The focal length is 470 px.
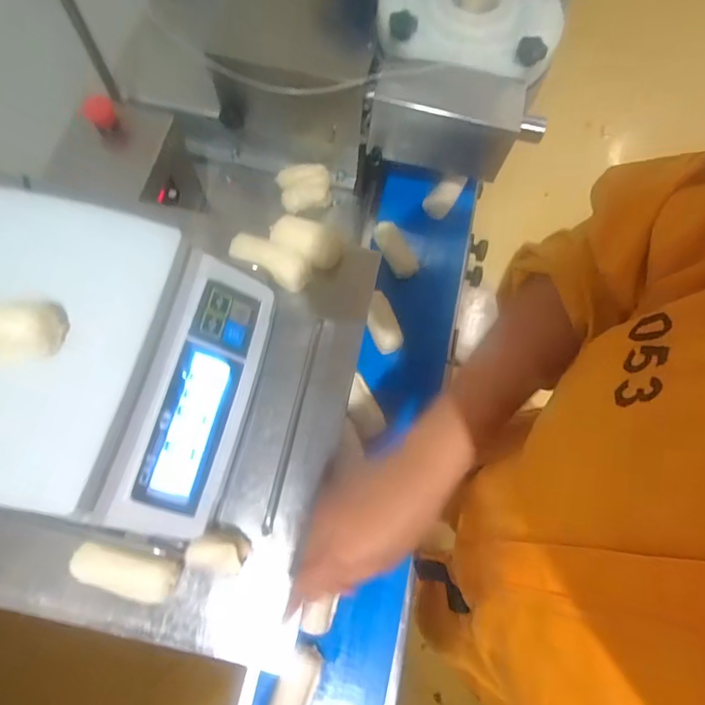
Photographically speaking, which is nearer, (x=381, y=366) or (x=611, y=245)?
(x=611, y=245)

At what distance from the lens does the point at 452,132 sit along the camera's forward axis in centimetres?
64.1

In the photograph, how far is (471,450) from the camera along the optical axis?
0.334 metres

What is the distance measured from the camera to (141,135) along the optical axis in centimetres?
65.3

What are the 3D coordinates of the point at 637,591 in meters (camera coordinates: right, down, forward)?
(0.114, 0.095, 0.188)

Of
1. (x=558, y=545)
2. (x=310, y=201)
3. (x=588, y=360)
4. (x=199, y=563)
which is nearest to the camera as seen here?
(x=558, y=545)

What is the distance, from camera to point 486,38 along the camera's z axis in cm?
64.9

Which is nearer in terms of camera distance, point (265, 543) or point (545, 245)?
point (545, 245)

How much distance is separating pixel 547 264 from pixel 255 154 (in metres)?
0.603

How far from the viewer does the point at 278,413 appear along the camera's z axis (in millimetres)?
460

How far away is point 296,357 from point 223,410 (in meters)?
0.093

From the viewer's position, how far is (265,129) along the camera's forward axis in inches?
29.84

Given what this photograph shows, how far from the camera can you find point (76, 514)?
1.190ft

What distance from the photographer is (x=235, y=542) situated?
1.384 feet

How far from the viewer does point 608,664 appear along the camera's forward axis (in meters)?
0.189

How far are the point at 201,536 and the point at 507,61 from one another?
69.6 cm

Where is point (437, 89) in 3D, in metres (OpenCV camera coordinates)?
(0.113, -0.348, 0.621)

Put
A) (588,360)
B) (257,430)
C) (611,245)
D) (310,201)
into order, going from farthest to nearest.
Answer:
(310,201)
(257,430)
(611,245)
(588,360)

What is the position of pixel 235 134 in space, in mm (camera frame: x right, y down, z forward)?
(-194, -360, 775)

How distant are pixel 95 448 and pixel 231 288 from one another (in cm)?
17.6

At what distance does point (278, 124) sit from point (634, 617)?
764 millimetres

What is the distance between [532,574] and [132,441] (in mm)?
321

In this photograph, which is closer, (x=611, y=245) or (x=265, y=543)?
(x=611, y=245)
